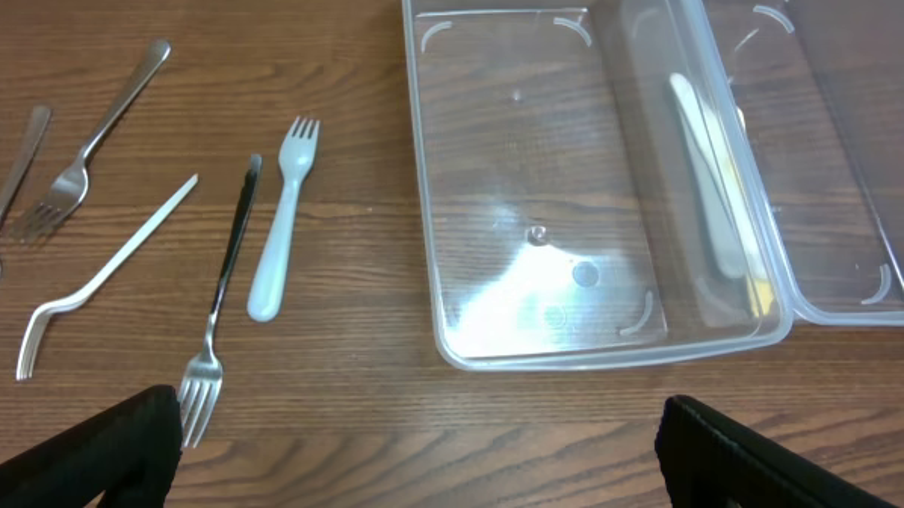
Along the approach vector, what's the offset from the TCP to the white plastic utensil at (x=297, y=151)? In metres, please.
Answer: Roughly 0.283 m ahead of the tips.
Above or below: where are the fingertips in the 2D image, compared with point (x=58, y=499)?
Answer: The fingertips appear above point (x=58, y=499) in the 2D image.
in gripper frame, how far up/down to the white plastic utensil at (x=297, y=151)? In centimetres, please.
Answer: You'd move 3.1 cm down.
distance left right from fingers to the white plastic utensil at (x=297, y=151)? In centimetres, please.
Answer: About 9.2 cm left, I think.
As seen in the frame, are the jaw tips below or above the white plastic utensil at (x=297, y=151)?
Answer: The jaw tips appear below the white plastic utensil at (x=297, y=151) in the frame.
